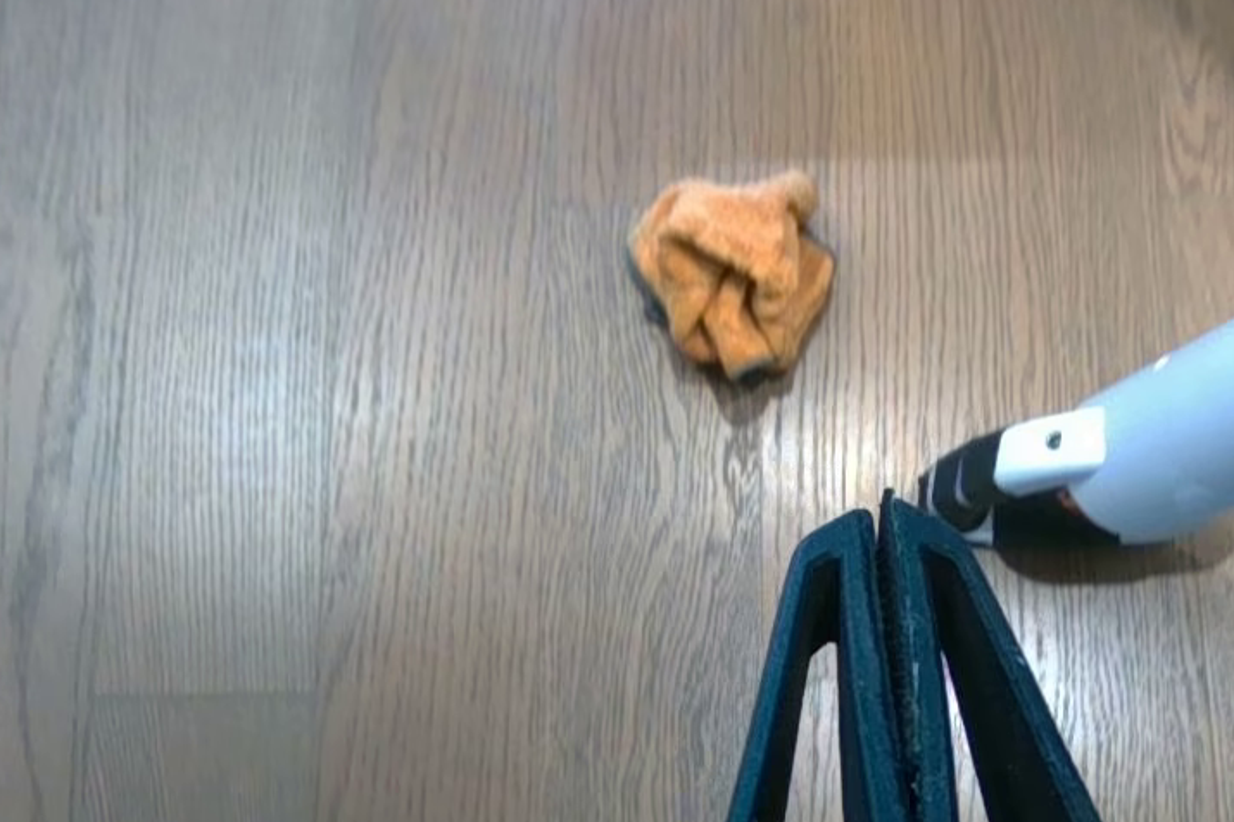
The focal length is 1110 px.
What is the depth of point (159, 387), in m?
0.660
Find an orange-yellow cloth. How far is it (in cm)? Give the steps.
Location: (727, 259)
Opposite edges: (714, 183), (759, 370)
Size in pixels = sqrt((759 - 714)**2 + (370 - 183)**2) = 192 px
Actual size ~ 10.3 cm
Depth = focal length * actual size / size in pixels = 1110 * 10.3 / 192 = 59.5 cm
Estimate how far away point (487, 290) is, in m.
0.675
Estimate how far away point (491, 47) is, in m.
0.710
